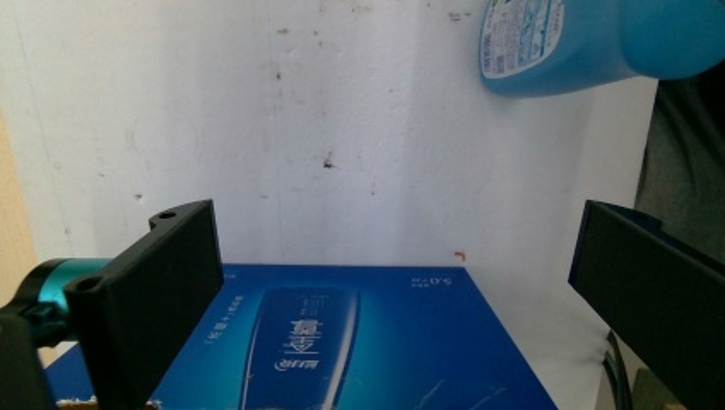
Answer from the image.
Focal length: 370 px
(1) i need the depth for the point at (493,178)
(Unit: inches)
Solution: 11.9 inches.
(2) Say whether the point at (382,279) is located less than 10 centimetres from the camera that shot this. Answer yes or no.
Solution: No.
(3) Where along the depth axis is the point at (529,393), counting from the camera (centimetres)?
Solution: 17.5 centimetres.
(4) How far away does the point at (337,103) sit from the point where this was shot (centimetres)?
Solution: 28.4 centimetres.
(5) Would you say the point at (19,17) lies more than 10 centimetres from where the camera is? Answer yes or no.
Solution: Yes.
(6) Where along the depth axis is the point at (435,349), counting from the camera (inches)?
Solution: 8.1 inches.
